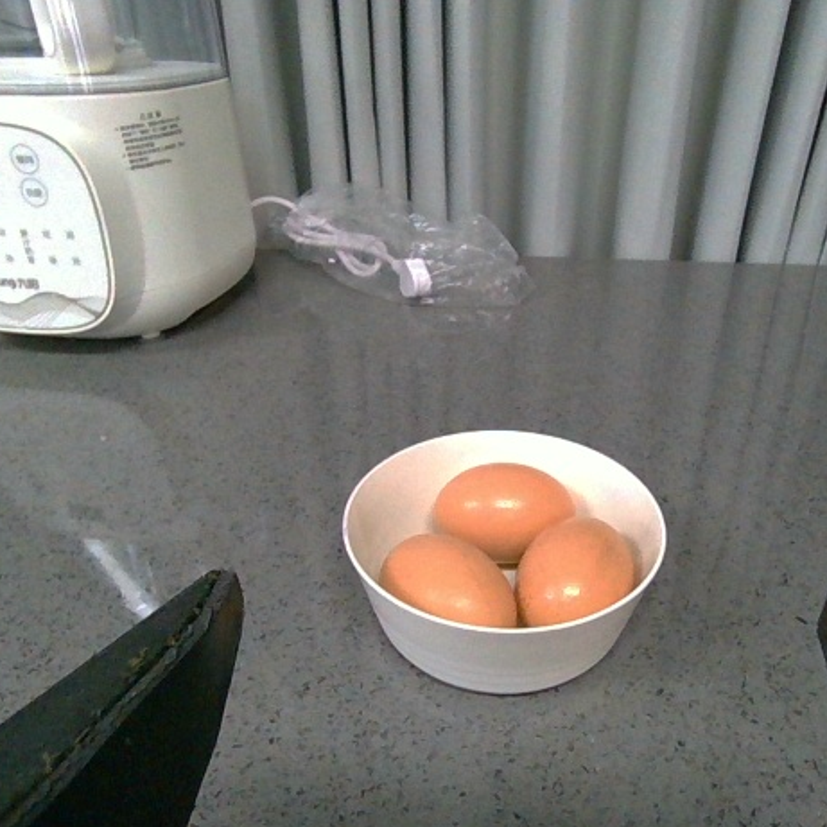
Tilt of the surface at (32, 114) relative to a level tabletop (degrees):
62°
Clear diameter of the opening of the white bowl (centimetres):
11 cm
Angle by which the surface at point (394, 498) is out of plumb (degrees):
20°
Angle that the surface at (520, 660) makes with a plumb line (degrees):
14°
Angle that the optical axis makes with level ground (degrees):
28°
